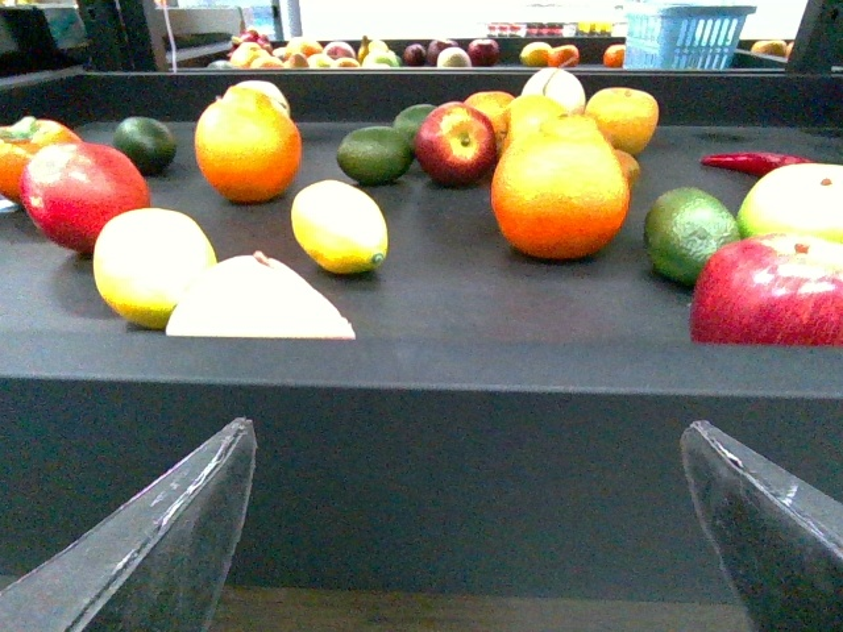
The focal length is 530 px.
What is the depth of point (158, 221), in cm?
30.2
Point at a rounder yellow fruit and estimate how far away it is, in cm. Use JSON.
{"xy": [153, 263], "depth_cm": 28.3}
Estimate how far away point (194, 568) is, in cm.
7.8
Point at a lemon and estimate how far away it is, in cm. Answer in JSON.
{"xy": [340, 224], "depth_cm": 34.2}
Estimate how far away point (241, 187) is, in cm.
47.9
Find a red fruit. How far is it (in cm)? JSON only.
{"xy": [74, 196], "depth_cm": 36.1}
